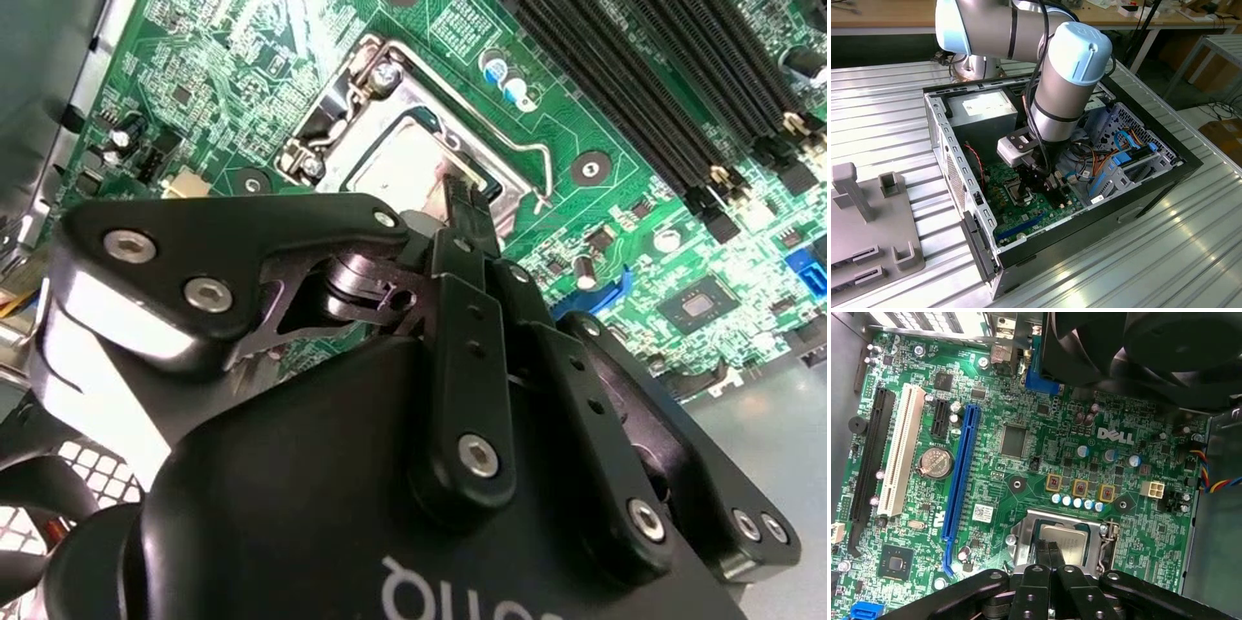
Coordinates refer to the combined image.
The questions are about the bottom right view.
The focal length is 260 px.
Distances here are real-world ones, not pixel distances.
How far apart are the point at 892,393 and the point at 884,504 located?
0.250 feet

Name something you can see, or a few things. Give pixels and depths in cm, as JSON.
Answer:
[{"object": "cpu", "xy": [1073, 545], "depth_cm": 17.4}, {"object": "black fan", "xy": [1139, 344], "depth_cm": 8.5}, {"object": "metal-framed socket", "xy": [1024, 533], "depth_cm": 17.4}, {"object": "green motherboard", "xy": [1024, 472], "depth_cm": 18.0}]

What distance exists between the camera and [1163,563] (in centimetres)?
18.0

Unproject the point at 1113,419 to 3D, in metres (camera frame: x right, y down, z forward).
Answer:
(0.057, -0.037, 0.182)

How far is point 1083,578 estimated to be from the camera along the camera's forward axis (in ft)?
0.348

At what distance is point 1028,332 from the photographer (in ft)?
0.469

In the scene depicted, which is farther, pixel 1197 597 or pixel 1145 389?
pixel 1197 597

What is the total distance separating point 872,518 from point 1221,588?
0.234 metres

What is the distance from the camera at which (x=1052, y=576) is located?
0.387 feet

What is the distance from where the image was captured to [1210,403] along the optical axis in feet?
0.396

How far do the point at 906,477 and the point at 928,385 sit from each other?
6.7cm

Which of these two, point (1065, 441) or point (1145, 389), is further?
point (1065, 441)

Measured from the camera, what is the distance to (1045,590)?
9.3 cm

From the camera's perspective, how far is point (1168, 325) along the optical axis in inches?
2.92

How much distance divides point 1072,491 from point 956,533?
0.281 ft

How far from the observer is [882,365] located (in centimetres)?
18.0

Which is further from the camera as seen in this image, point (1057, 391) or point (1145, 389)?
point (1057, 391)

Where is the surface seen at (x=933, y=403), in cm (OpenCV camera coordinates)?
(-7.0, -4.6, 17.3)
